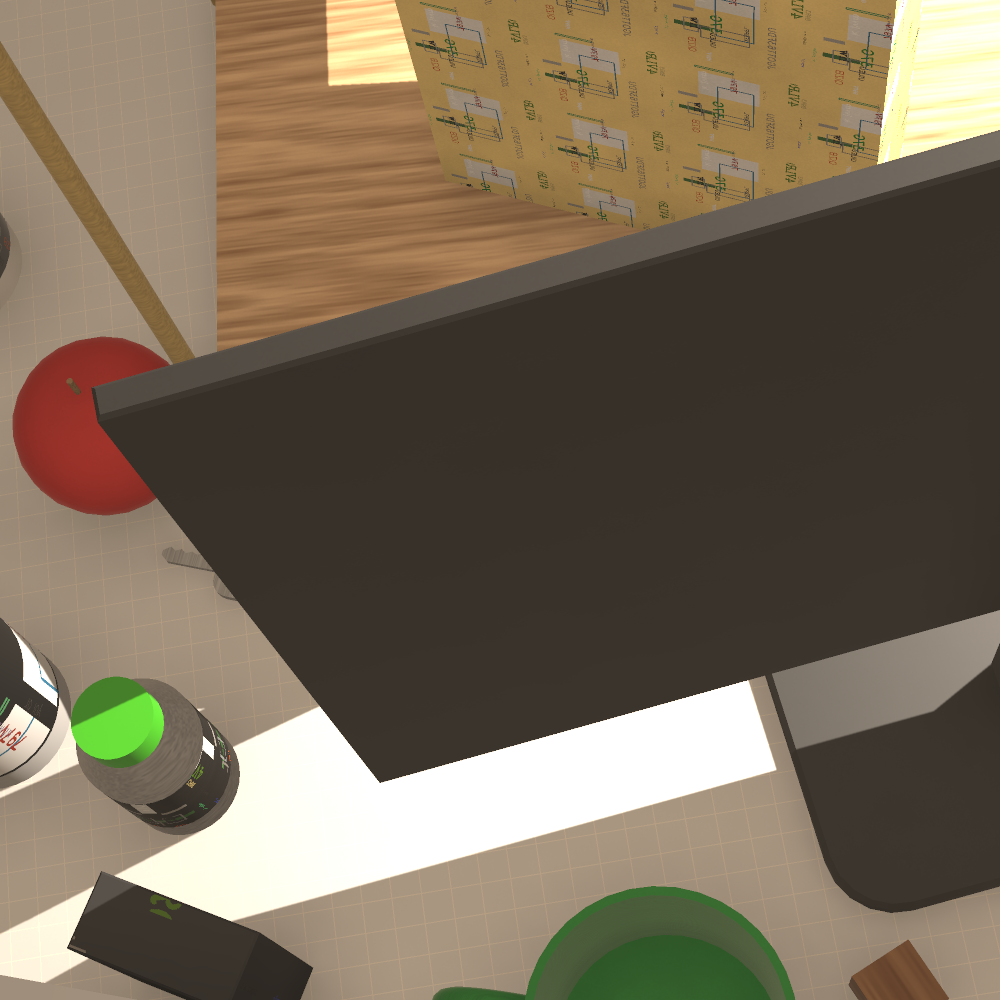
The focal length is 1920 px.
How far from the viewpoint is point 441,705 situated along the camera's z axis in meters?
0.610

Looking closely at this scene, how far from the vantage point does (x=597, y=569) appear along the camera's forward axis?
1.745ft

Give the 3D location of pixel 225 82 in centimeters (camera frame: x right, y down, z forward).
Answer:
(-12.4, -18.9, 87.0)

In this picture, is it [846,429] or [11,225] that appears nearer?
[846,429]

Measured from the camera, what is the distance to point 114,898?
658mm

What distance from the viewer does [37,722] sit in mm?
746

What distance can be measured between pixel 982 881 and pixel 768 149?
11.11 inches

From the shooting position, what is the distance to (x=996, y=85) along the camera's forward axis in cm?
82.2

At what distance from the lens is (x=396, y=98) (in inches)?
33.71

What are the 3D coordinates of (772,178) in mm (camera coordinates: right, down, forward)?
(105, -124, 741)

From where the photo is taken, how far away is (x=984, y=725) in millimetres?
722

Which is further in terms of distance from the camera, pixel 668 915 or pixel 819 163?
pixel 819 163

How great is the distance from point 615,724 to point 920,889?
0.131 m

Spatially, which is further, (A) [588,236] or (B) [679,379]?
(A) [588,236]

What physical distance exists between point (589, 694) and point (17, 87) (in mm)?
265

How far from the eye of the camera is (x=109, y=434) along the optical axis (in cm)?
38.8

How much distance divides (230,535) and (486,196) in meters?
0.412
